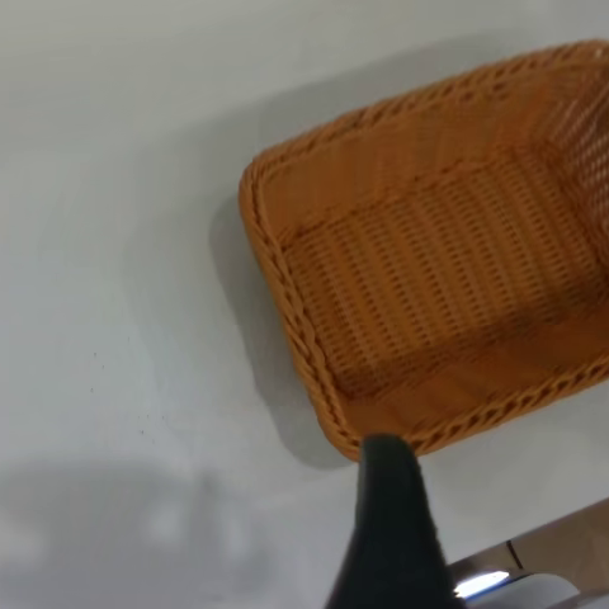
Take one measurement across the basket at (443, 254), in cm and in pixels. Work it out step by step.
Physical size ≈ 21.3 cm
Edge pixels: (423, 88), (542, 406)
Size in pixels = √((542 - 423)² + (406 - 88)²) = 340 px
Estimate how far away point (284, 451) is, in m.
0.521
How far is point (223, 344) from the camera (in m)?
0.529
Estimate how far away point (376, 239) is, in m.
0.552
